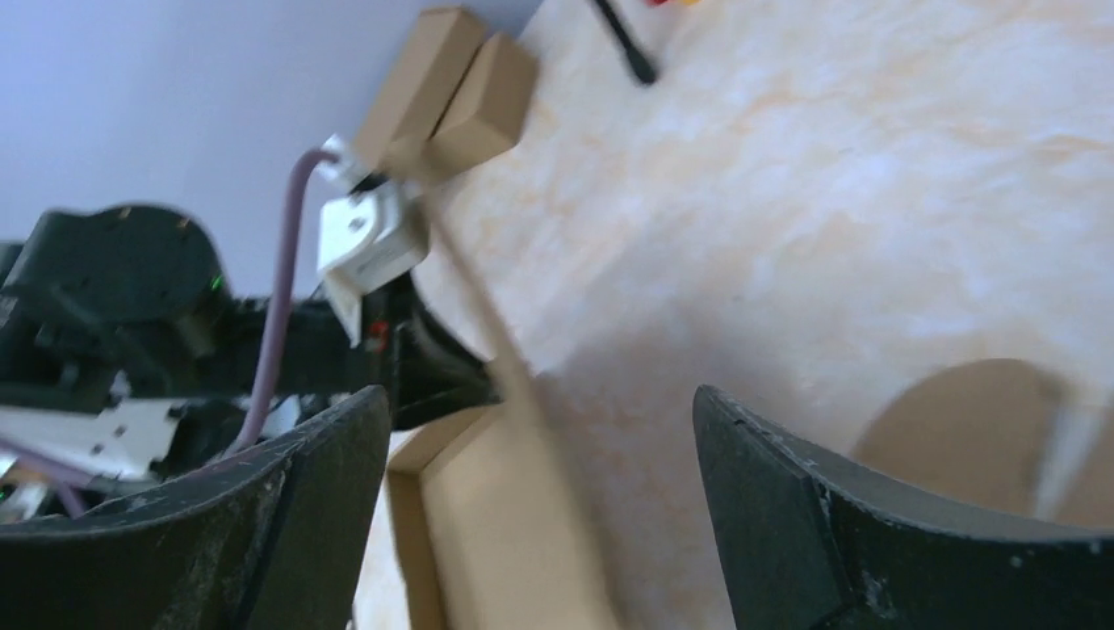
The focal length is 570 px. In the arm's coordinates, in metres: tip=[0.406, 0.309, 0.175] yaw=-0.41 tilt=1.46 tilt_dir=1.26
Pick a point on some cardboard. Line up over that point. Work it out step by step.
Cardboard: at (501, 563)
Going straight down, the gripper lands at: (792, 503)
Offset right in the image ≈ -0.196 m
Offset up in the image ≈ -0.003 m
Image right, in the arm's axes = (cos(yaw), sin(yaw)) = (cos(-0.41), sin(-0.41)) = (0.917, -0.399)
Image up, in the arm's axes = (-sin(yaw), cos(yaw)) = (0.399, 0.917)
Move = offset right * image right + offset up * image up = -0.196 * (0.917, -0.399) + (-0.003) * (0.399, 0.917) = (-0.181, 0.075) m
Target = tip + move = (0.406, 0.309) + (-0.181, 0.075) = (0.225, 0.384) m
Length of the move = sqrt((-0.181)^2 + 0.075^2) = 0.196 m
Already lined up (within 0.02 m)? 0.196 >= 0.02, so no
